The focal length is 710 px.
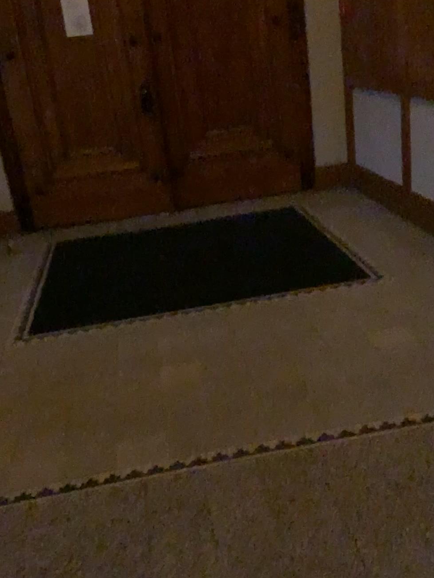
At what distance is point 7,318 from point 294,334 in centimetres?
179

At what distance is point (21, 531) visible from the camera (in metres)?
2.32

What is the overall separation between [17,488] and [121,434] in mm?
446

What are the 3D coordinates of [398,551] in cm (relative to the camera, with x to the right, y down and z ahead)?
(52, 75, 201)

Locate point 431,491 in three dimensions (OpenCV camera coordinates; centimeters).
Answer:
(68, 64, 223)

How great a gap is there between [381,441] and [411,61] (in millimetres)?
3032

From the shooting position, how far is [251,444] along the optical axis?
2630mm

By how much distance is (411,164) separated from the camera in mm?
4914

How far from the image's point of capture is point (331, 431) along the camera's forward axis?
104 inches

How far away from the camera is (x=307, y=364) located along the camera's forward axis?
3165mm

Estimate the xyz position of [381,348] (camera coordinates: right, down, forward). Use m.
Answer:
(0.75, 0.27, 3.22)

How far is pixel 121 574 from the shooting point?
81.3 inches

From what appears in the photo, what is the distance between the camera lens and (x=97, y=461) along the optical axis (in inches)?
105

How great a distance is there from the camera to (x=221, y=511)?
2283mm

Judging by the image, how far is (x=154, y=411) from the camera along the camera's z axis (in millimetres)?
2967
